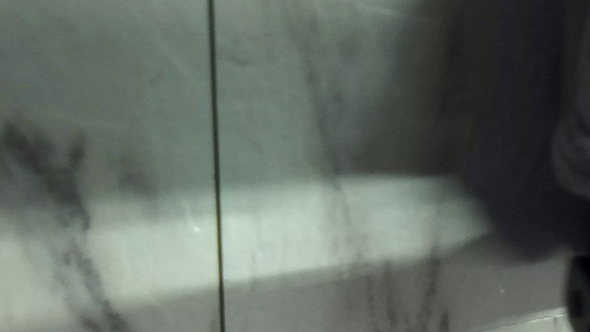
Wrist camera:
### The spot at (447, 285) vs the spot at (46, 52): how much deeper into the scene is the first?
roughly 5.1 cm

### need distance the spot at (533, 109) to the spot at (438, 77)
roughly 2.4 cm

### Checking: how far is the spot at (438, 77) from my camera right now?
roughly 12.9 cm

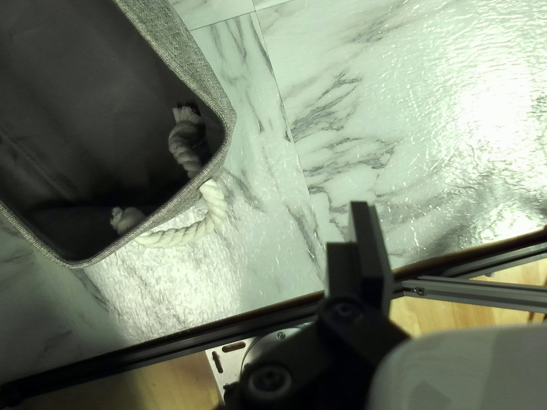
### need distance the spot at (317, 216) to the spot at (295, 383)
roughly 44.1 cm

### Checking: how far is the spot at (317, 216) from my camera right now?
roughly 52.9 cm

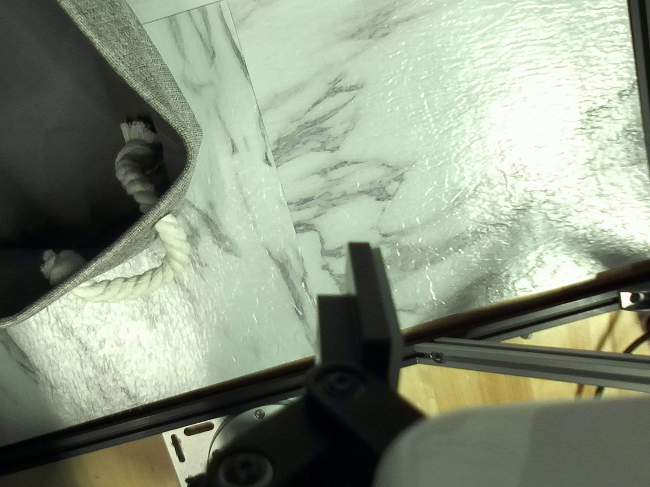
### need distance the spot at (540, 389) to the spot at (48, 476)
roughly 46.7 cm

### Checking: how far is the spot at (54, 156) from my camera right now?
roughly 48.4 cm

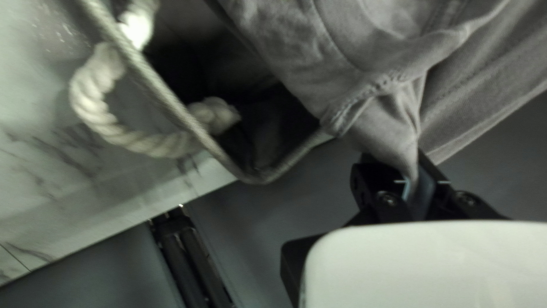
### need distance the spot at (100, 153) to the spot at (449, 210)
roughly 28.6 cm

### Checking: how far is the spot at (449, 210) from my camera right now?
roughly 11.3 cm

